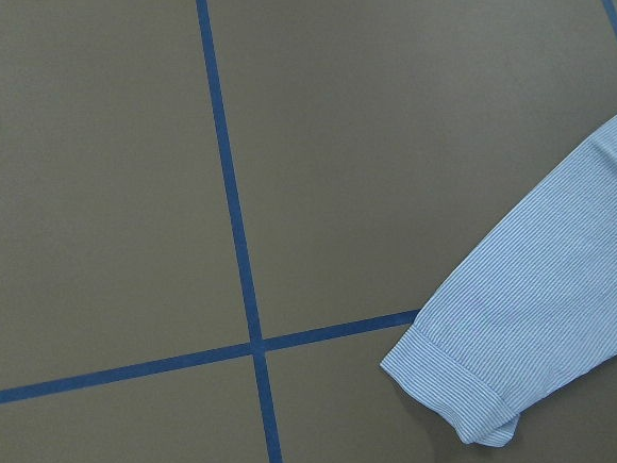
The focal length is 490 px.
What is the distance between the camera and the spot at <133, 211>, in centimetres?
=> I'd estimate 42.1 cm.
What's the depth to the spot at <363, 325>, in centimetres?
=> Somewhere near 40.8 cm.
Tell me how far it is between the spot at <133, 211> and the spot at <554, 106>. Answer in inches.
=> Close to 15.5 in.
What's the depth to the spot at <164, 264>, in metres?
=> The spot at <164, 264> sits about 0.412 m away.
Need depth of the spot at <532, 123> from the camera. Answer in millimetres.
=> It's 456 mm away.
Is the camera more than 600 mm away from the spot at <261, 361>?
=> no
